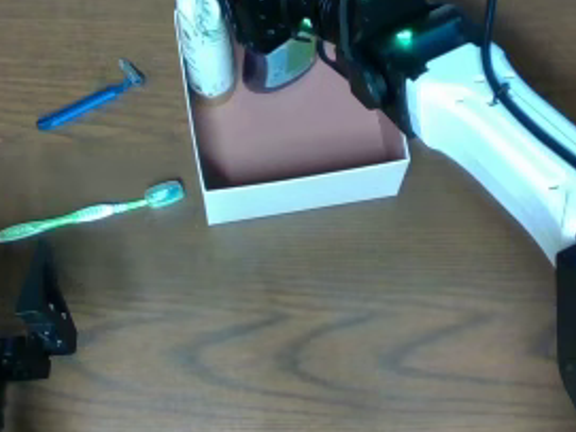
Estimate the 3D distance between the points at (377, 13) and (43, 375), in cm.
36.1
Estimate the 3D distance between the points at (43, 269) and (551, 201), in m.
0.380
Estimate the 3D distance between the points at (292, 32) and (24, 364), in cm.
33.5
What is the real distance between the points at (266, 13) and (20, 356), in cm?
32.2
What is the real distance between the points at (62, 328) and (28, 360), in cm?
3.4
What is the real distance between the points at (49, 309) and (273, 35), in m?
0.278
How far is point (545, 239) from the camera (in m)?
0.544
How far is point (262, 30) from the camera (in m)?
0.770
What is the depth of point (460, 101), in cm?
59.1
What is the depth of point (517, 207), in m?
0.567
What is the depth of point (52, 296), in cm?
74.6
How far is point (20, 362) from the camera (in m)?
0.704
